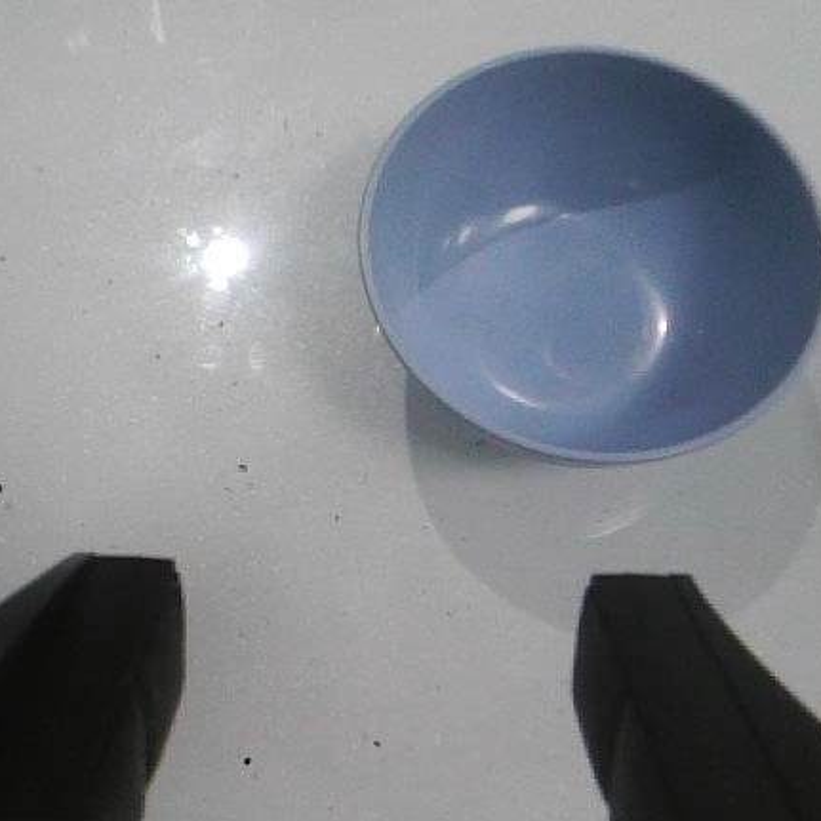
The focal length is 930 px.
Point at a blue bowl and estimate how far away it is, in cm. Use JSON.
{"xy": [593, 242], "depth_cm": 32.6}
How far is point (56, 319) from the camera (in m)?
0.322
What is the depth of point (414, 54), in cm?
36.1
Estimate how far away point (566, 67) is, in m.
0.295
